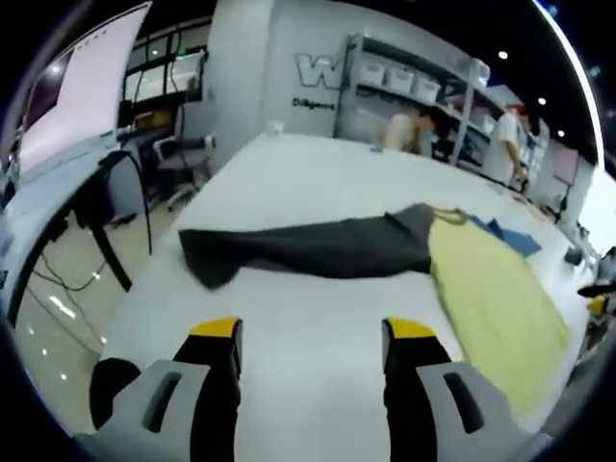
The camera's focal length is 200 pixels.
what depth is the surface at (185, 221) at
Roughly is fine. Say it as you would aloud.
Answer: Twenty-seven centimetres.
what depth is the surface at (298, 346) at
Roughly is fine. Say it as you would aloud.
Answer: Fifteen centimetres.
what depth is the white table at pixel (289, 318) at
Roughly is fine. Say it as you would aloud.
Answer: Eighteen centimetres.
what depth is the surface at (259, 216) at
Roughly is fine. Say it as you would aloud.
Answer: Thirty-one centimetres.
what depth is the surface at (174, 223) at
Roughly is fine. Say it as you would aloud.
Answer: Twenty-six centimetres.
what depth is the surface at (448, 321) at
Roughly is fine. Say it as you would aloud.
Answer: Eighteen centimetres.
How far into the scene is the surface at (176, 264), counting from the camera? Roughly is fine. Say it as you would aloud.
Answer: Twenty centimetres.
